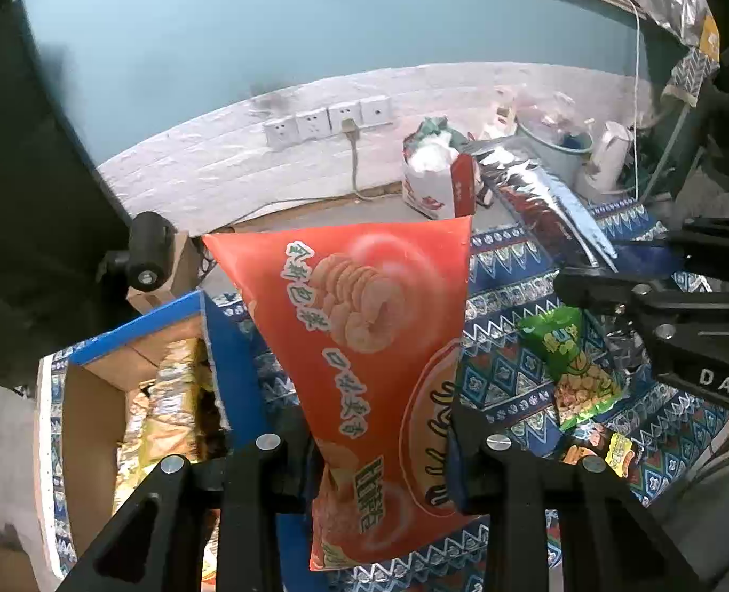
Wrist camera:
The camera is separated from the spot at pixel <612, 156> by 805 millimetres.
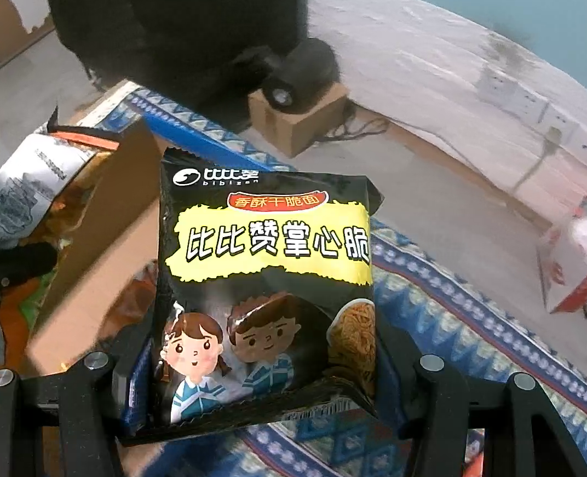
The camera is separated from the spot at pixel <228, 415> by 72 millimetres.
